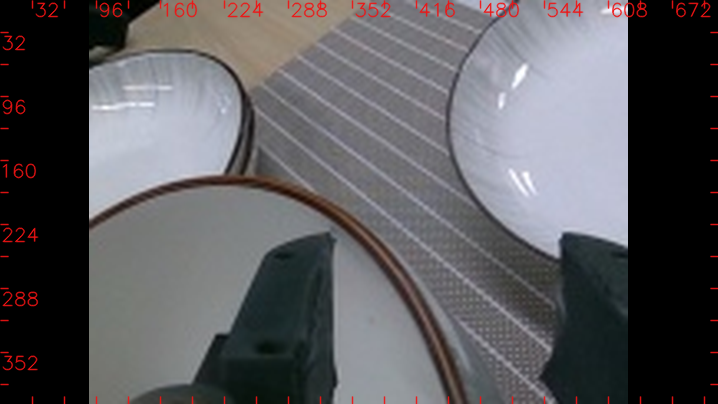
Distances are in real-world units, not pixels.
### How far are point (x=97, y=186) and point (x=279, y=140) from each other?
9.6 centimetres.

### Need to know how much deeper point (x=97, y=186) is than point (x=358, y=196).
6.0 centimetres.

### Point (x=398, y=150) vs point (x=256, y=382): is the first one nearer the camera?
Nope.

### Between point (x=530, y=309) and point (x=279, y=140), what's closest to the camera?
Point (x=530, y=309).

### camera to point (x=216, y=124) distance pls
33.7 centimetres.

